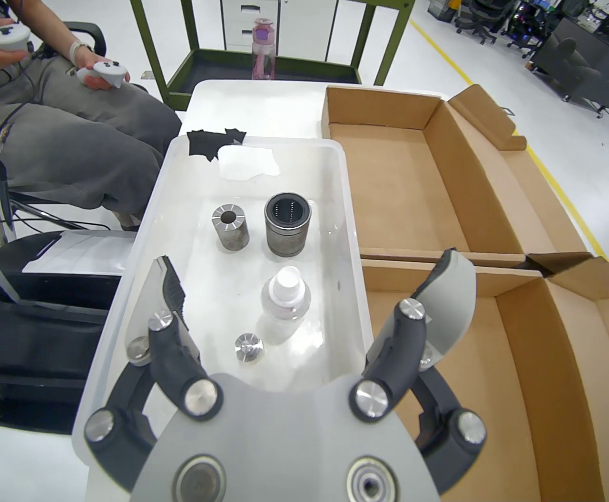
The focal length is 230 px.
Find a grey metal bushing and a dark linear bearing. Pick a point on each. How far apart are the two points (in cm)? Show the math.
Grey metal bushing: pixel (229, 226), depth ~ 25.9 cm
Dark linear bearing: pixel (288, 231), depth ~ 24.0 cm
Difference across the image ~ 6.7 cm
Depth difference = 25.9 - 24.0 = 1.9 cm
Distance = sqrt(difference across the image**2 + depth difference**2) = sqrt(6.7**2 + 1.9**2) = 7.0 cm
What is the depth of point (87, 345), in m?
0.50
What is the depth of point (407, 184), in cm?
37.1
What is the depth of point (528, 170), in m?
0.43
